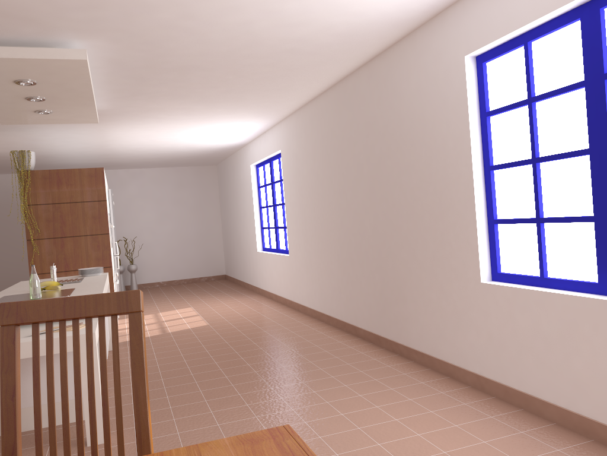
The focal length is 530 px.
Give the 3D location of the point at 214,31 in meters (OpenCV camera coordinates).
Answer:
(-0.60, -1.31, 3.53)

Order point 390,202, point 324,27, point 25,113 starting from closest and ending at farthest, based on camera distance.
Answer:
point 324,27 < point 390,202 < point 25,113

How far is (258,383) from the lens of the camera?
394 cm

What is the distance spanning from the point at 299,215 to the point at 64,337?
5323mm

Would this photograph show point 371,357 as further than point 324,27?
Yes

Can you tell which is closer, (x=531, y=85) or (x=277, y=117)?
(x=531, y=85)

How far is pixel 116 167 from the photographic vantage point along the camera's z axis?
10.5 m

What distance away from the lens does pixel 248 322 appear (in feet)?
20.9

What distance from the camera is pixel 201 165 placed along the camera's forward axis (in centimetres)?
1128

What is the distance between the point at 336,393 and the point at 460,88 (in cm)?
218

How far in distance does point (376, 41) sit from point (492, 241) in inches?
69.3

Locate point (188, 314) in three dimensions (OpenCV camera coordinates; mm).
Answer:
(-1588, 1196, 7240)

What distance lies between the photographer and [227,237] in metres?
11.0

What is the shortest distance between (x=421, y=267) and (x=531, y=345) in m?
1.16

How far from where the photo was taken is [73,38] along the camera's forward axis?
11.3 ft

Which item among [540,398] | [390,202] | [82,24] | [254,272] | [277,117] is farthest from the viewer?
[254,272]

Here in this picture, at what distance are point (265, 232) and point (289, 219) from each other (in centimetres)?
188

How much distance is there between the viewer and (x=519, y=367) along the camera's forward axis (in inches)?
121

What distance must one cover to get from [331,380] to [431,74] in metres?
2.30

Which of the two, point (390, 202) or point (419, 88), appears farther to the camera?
point (390, 202)

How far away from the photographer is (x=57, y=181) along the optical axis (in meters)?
6.16

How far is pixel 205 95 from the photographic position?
5253mm

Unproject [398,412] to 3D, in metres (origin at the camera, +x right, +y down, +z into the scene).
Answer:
(0.57, 1.11, 3.15)
